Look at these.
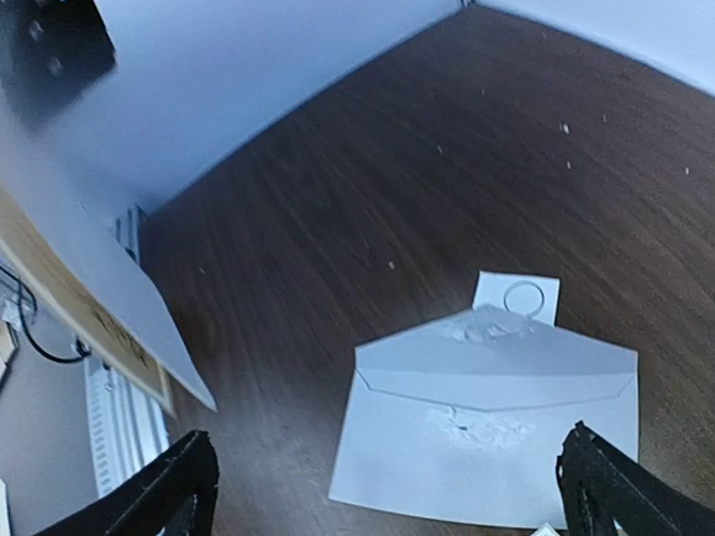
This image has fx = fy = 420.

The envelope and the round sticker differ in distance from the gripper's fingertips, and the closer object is the envelope.
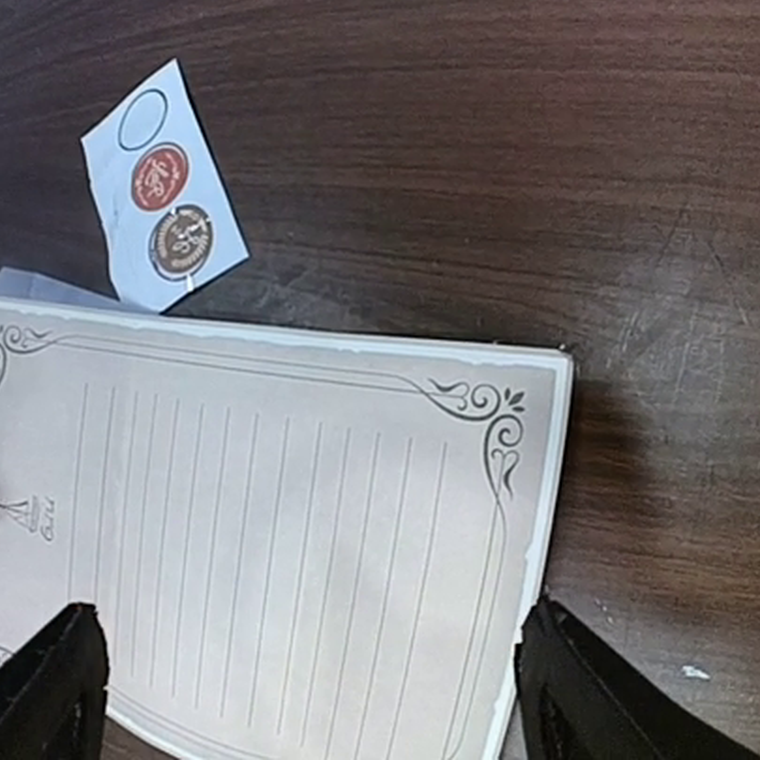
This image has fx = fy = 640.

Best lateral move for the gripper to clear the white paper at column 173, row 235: right.
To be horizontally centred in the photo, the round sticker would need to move right.
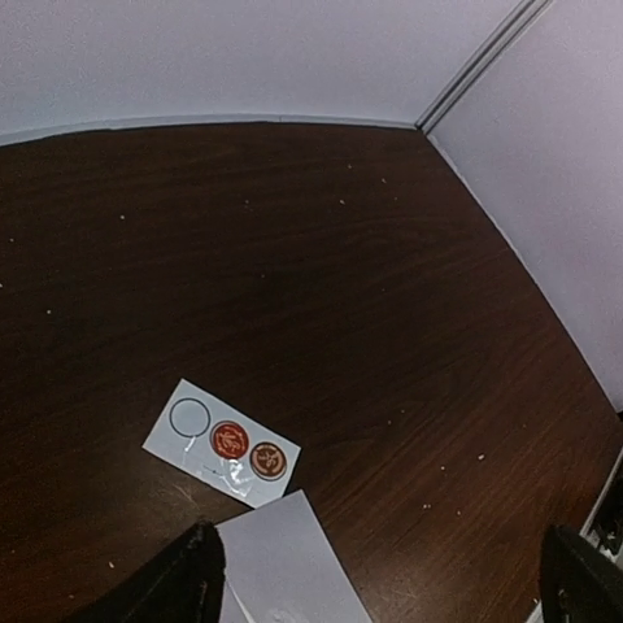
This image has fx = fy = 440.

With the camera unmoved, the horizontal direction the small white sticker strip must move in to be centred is right.
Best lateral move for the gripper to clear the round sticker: right.
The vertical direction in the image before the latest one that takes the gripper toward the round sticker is up.
